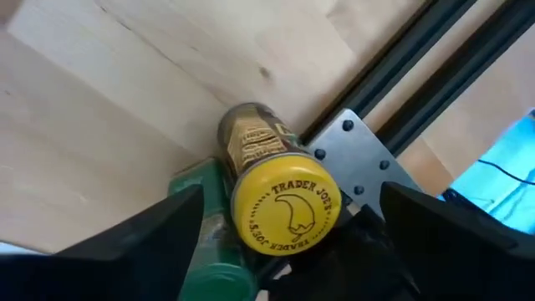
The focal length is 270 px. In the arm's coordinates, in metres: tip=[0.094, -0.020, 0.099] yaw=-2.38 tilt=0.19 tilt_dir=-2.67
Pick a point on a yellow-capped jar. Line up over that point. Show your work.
Yellow-capped jar: at (282, 208)
Going straight down, the gripper lands at: (253, 115)
Gap right in the picture ~ -0.002 m
Gap up in the picture ~ -0.012 m
Picture right, in the arm's axes = (cos(yaw), sin(yaw)) = (cos(-2.38), sin(-2.38)) = (-0.724, -0.690)
Picture up, in the arm's axes = (-sin(yaw), cos(yaw)) = (0.690, -0.724)
Move = gap right * picture right + gap up * picture up = -0.002 * (-0.724, -0.690) + (-0.012) * (0.690, -0.724) = (-0.007, 0.010) m
New position = tip + move = (0.094, -0.020) + (-0.007, 0.010) = (0.087, -0.010) m
Length of the move = sqrt((-0.007)**2 + 0.010**2) = 0.012 m
Lined up already (within 0.02 m)? 0.012 < 0.02, so yes
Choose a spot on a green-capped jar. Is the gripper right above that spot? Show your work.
Green-capped jar: at (212, 230)
Going straight down, the gripper lands at: (253, 115)
Gap right in the picture ~ -0.035 m
Gap up in the picture ~ -0.036 m
Picture right, in the arm's axes = (cos(yaw), sin(yaw)) = (cos(-2.38), sin(-2.38)) = (-0.724, -0.690)
Picture up, in the arm's axes = (-sin(yaw), cos(yaw)) = (0.690, -0.724)
Move = gap right * picture right + gap up * picture up = -0.035 * (-0.724, -0.690) + (-0.036) * (0.690, -0.724) = (0.001, 0.050) m
New position = tip + move = (0.094, -0.020) + (0.001, 0.050) = (0.095, 0.030) m
Length of the move = sqrt(0.001**2 + 0.050**2) = 0.050 m
Lined up (within 0.02 m)? 0.050 >= 0.02, so no
